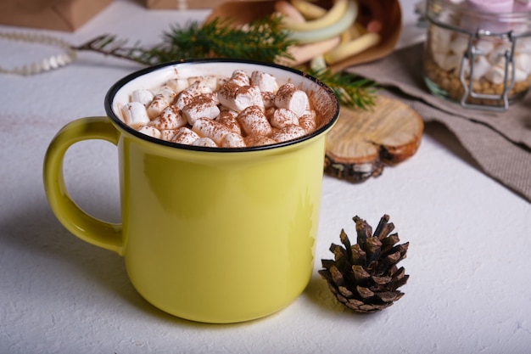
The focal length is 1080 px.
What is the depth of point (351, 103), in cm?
59.0
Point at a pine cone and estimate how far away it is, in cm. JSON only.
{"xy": [366, 267], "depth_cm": 42.2}
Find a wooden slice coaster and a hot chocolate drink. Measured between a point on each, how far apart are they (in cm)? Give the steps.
Wooden slice coaster: at (371, 139), depth ≈ 55.0 cm
Hot chocolate drink: at (222, 110), depth ≈ 42.3 cm
Gap in the image plane ≈ 7.1 cm
Depth gap = 55.0 - 42.3 = 12.7 cm
Straight-line distance = √(gap in the image plane² + depth gap²) = √(7.1² + 12.7²) = 14.5 cm
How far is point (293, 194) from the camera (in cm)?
40.6
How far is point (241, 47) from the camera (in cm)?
60.0
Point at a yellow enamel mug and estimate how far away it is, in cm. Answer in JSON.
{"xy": [206, 205], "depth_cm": 39.4}
